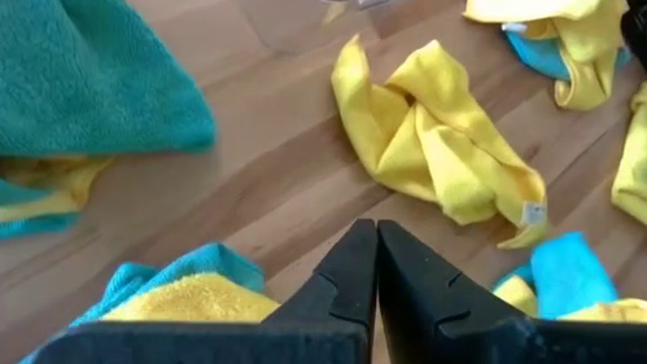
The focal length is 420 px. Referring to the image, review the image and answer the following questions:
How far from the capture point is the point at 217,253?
0.988 feet

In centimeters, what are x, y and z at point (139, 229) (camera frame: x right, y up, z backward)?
(-13.0, -3.4, -30.3)

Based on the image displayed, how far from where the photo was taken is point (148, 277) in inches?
11.55

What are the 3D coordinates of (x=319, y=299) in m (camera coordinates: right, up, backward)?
(-0.001, -0.018, -0.065)

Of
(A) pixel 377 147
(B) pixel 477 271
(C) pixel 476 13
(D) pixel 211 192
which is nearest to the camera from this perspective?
(D) pixel 211 192

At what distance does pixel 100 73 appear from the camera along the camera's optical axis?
260 millimetres

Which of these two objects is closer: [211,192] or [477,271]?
[211,192]

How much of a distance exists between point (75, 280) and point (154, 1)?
0.218 m

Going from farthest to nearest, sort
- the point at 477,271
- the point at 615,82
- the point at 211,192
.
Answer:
the point at 615,82
the point at 477,271
the point at 211,192

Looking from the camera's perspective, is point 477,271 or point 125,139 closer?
point 125,139

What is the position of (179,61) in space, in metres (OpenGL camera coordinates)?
(-0.114, 0.096, -0.336)

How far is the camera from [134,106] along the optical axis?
276 mm

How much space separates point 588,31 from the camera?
43.8cm

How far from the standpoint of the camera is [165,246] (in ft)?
1.008

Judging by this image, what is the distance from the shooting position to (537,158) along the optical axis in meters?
0.453

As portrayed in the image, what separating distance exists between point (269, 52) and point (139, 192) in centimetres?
15.8

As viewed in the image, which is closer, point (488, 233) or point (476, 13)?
point (488, 233)

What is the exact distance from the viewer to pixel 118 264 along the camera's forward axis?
0.967 ft

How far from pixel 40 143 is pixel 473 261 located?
1.162ft

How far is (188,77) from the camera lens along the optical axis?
1.032ft

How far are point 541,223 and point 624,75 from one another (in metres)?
0.316

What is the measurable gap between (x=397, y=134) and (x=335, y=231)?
10.2 centimetres

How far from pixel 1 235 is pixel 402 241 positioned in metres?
0.286
